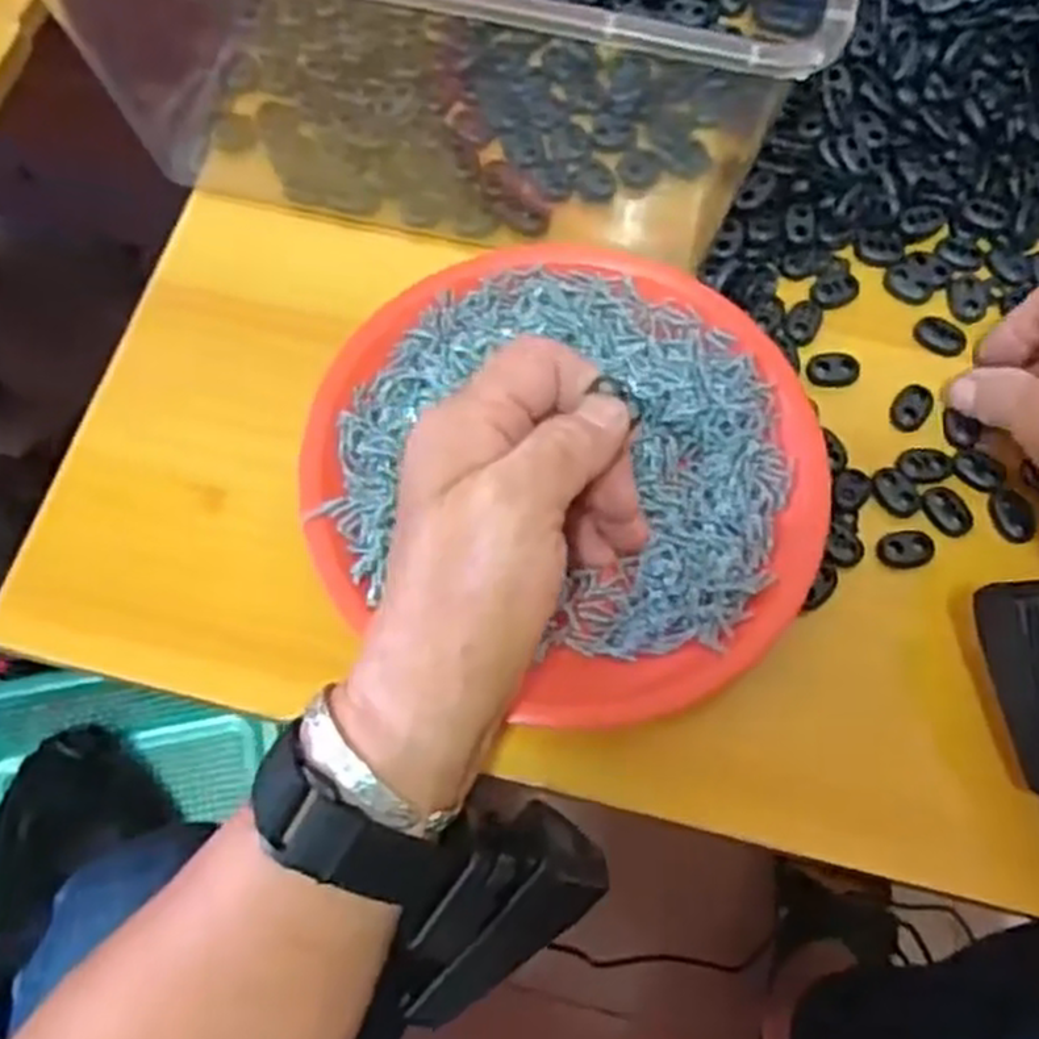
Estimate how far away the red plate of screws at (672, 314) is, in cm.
37.8
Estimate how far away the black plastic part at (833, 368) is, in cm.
40.5
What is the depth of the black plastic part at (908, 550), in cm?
37.6
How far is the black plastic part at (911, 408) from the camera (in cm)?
40.2
